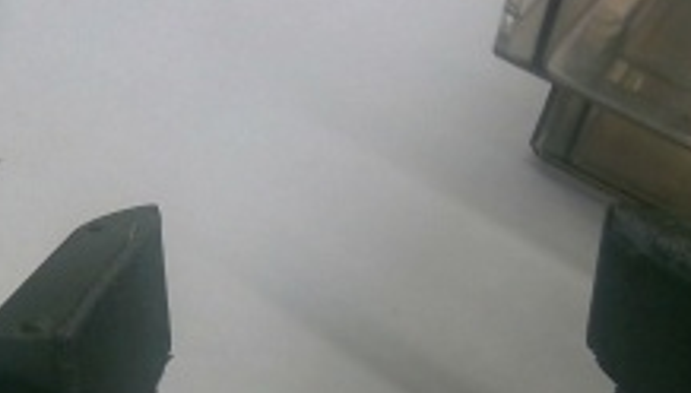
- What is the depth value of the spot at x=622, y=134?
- 16.8 cm, roughly.
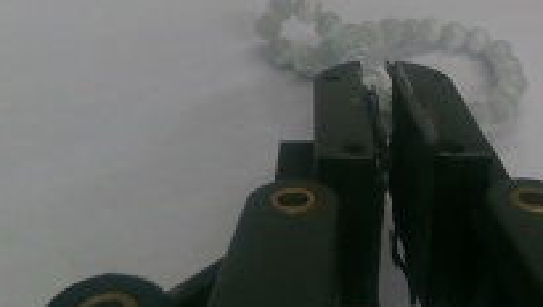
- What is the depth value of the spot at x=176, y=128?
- 12.3 cm, roughly.
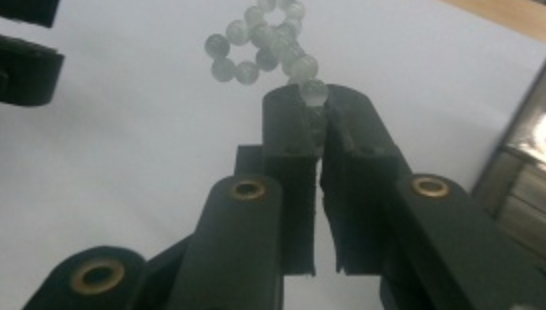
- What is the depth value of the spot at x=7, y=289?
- 19.5 cm, roughly.
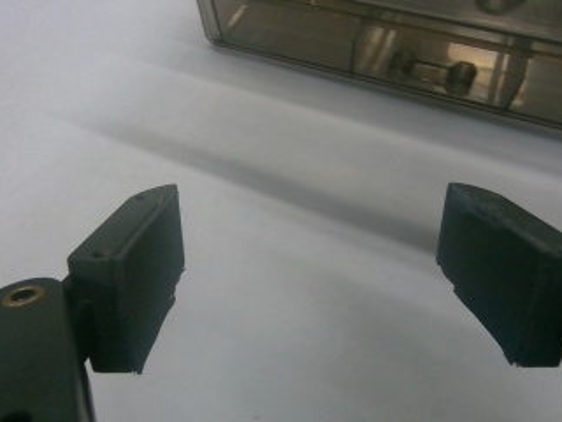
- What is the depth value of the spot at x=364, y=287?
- 14.0 cm, roughly.
